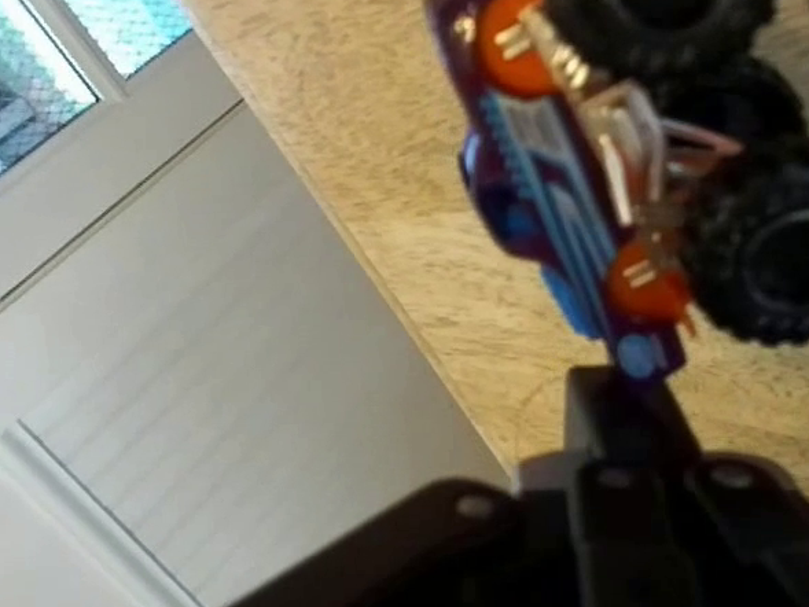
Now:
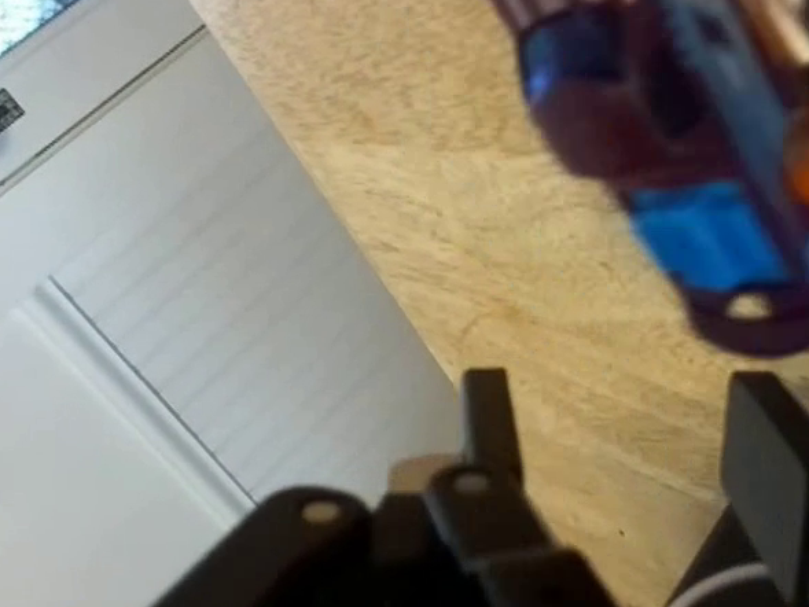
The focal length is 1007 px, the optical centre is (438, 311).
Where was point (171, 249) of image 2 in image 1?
[141, 383]
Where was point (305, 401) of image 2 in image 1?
[284, 532]
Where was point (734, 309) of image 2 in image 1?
moved
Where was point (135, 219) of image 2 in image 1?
[104, 355]
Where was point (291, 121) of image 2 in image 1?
[347, 202]
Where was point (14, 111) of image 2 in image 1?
out of view
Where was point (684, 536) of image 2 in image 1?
hidden
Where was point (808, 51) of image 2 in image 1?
moved
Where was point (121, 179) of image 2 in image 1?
[89, 316]
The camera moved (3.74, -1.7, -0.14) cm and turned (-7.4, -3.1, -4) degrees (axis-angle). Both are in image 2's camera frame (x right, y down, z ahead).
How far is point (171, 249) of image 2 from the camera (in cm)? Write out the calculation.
Same point in image 1: (141, 383)
Lens distortion: small
Corrected for the turn = (141, 383) rotated by (7.4, 3.1, 4) degrees = (200, 234)
Disparity in x = 200 − 171 = 29 px
Pixels from centre = 200 − 438 = -238 px
Depth = (focal length × move right − pixels from centre × move ahead) / disparity = (1007 × 3.74 − (-238) × (-0.14)) / 29 = (3766.18 − 33.32) / 29 = 3732.86 / 29 = 128.7 cm
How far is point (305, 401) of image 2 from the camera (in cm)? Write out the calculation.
Same point in image 1: (284, 532)
Lens distortion: small
Corrected for the turn = (284, 532) rotated by (7.4, 3.1, 4) degrees = (332, 389)
Disparity in x = 332 − 305 = 27 px
Pixels from centre = 332 − 438 = -106 px
Depth = (focal length × move right − pixels from centre × move ahead) / disparity = (1007 × 3.74 − (-106) × (-0.14)) / 27 = (3766.18 − 14.84) / 27 = 3751.34 / 27 = 138.9 cm
